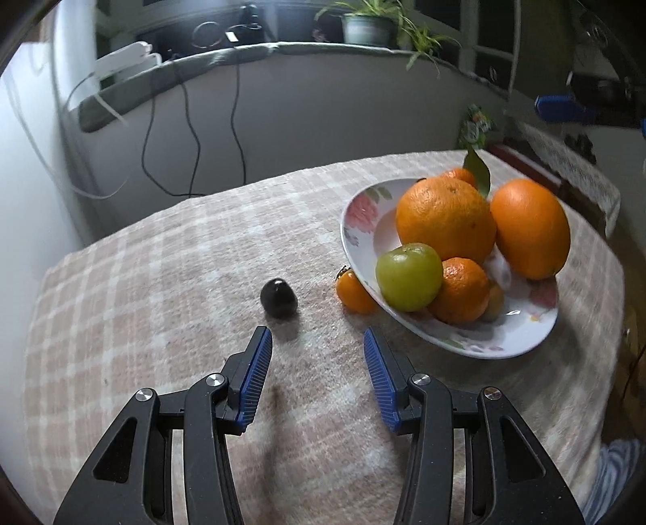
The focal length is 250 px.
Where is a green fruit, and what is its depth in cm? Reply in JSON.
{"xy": [409, 272], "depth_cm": 10.7}
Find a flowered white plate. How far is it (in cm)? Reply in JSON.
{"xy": [368, 234], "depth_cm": 16.9}
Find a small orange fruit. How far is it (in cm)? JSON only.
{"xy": [460, 301], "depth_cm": 11.1}
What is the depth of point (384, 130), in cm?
60.4
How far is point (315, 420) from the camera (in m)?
0.107
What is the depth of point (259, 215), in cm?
22.5
